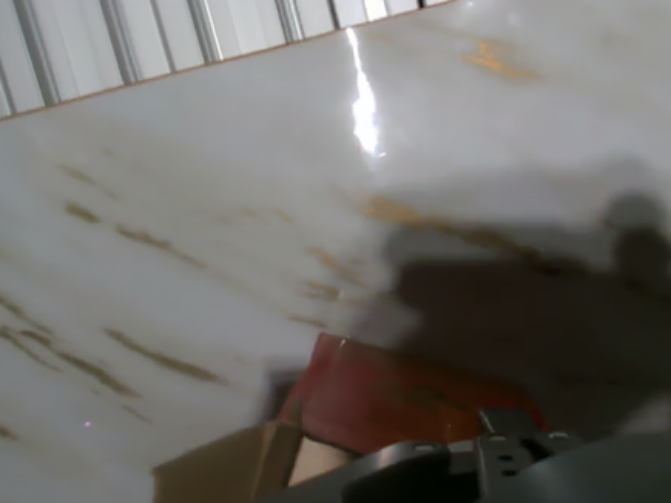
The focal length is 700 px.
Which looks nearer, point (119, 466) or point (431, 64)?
point (431, 64)

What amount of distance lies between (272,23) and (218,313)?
15.9cm

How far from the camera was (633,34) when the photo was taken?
359 mm

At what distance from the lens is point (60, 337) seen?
40.3 centimetres

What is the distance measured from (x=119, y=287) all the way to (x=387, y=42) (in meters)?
0.199

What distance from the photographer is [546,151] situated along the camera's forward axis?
1.212 ft

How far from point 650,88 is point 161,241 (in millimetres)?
276

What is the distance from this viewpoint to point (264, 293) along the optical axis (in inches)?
15.41

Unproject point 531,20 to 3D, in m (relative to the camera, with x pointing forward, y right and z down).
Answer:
(0.362, 0.103, -0.121)

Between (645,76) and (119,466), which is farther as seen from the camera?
(119,466)

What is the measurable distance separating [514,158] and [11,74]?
27.2cm

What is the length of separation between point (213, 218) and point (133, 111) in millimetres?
70

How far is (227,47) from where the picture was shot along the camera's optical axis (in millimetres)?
377

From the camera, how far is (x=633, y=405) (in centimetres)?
38.3

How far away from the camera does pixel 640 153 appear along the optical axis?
0.365 metres

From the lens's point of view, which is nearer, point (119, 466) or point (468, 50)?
point (468, 50)

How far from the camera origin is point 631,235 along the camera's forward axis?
37.1 cm

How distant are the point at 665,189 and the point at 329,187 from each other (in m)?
0.182

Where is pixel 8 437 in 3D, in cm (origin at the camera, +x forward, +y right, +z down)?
(41.4, -18.6, 10.6)

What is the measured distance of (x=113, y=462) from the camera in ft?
1.348

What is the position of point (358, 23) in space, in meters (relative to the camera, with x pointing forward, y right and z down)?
(0.370, 0.012, -0.120)
